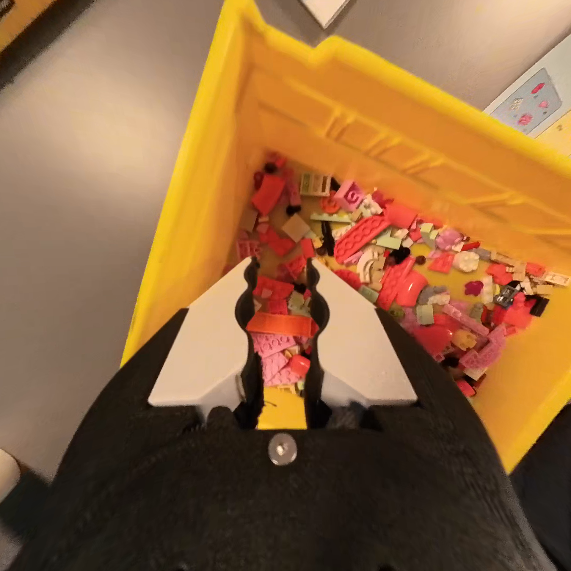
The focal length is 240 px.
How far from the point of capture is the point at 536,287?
0.658 feet

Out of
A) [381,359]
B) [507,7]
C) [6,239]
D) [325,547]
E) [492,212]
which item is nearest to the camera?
[325,547]

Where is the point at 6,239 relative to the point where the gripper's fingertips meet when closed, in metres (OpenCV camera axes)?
(-0.218, -0.021, 0.035)

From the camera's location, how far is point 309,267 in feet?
0.431

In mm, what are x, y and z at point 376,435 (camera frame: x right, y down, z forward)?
(20, 33, 52)

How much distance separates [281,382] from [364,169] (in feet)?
0.585

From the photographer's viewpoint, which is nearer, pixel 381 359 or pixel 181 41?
pixel 381 359

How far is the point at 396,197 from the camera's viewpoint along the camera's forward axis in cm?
17.3

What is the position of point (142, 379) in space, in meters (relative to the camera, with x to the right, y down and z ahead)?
(-0.040, 0.027, 0.068)

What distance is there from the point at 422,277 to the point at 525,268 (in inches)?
3.33

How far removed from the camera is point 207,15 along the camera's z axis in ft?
0.513

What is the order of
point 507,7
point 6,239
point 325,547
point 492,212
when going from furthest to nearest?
point 6,239 → point 507,7 → point 492,212 → point 325,547

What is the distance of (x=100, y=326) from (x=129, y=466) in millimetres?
202

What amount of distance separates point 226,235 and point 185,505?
0.476 ft

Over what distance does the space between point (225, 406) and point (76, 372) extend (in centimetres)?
24.0

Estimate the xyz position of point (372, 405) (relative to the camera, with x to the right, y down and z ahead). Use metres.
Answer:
(0.023, 0.031, 0.063)

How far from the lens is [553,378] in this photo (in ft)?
0.603

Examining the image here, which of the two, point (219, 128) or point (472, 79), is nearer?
point (219, 128)

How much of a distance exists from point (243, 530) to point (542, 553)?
5.1cm

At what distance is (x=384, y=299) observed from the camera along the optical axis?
19.9cm

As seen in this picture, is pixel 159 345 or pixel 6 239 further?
pixel 6 239

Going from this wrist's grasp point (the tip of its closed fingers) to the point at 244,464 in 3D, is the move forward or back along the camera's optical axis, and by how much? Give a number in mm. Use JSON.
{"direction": "back", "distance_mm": 104}

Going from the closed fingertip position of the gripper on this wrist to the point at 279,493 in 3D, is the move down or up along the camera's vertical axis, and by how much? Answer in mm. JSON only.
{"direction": "down", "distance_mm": 53}

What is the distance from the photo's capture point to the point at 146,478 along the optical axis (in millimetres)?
46

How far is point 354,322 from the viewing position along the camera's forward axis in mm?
88

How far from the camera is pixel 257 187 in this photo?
0.176 meters

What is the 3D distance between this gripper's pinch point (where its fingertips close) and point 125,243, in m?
0.135
